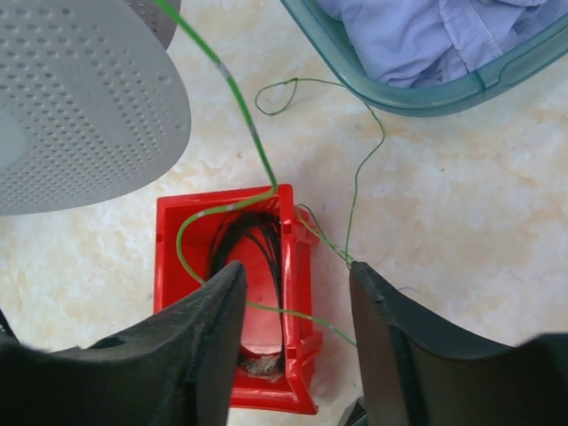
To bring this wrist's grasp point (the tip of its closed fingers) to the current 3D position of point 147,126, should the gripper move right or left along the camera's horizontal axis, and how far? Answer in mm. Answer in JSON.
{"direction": "left", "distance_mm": 56}

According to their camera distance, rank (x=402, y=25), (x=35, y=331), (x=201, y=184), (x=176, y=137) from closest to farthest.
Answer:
1. (x=176, y=137)
2. (x=402, y=25)
3. (x=201, y=184)
4. (x=35, y=331)

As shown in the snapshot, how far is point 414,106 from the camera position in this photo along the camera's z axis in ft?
0.86

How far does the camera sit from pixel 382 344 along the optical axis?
88 mm

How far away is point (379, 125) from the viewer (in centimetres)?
35.3

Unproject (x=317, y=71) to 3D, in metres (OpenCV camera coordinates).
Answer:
(0.034, -0.142, 0.383)

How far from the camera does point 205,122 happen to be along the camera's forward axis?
16.51 inches

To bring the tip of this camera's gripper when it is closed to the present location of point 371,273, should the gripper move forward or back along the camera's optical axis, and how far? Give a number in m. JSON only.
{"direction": "back", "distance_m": 0.026}

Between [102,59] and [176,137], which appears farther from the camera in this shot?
[176,137]

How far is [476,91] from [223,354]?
237 millimetres

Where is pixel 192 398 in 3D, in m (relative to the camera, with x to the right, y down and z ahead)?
(-0.018, 0.037, 0.077)

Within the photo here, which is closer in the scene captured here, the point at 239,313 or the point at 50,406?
the point at 50,406

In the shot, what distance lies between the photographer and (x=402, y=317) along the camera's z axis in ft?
0.29

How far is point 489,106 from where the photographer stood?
32.1 centimetres

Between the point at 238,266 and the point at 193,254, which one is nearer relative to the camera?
the point at 238,266

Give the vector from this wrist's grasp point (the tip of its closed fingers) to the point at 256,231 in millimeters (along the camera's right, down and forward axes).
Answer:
(-32, -4, 218)

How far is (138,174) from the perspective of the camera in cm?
18.4

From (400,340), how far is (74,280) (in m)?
0.46

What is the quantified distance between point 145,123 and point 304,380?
220 mm

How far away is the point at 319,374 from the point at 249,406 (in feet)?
0.21

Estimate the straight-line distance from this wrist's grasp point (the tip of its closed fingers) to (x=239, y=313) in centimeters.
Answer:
3.1

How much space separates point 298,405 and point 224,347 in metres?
0.22

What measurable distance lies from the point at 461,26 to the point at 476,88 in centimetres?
7.8

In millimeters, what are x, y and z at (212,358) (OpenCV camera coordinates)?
(-17, 35, 94)

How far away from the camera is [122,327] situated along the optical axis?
41.6 cm

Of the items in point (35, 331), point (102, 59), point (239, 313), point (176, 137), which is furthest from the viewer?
point (35, 331)

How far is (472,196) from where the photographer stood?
0.32 m
